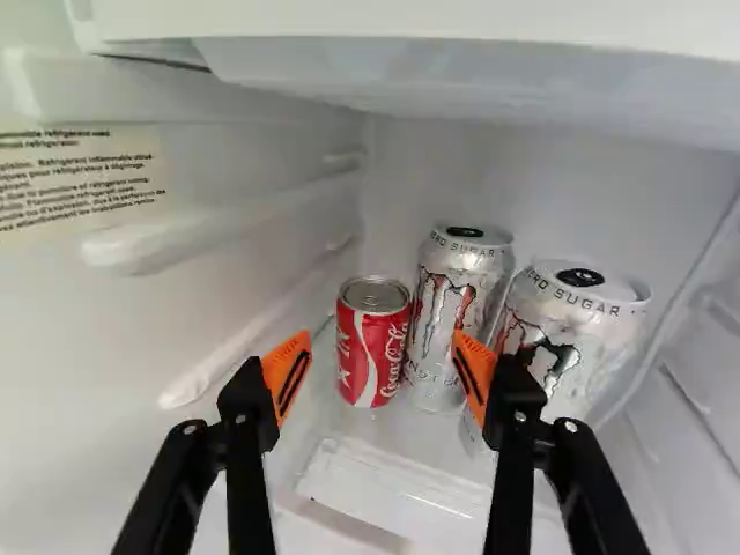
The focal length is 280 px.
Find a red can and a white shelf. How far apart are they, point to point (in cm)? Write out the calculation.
Red can: at (372, 346), depth ≈ 19.8 cm
White shelf: at (439, 75), depth ≈ 7.2 cm
Offset in the image plane ≈ 10.0 cm
Depth offset = 19.8 − 7.2 = 12.6 cm
Total distance = √(offset in the image plane² + depth offset²) = √(10.0² + 12.6²) = 16.1 cm
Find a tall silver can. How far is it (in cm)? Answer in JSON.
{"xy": [437, 337], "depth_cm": 18.5}
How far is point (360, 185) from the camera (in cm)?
31.8
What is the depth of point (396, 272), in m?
0.370
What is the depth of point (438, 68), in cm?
6.9
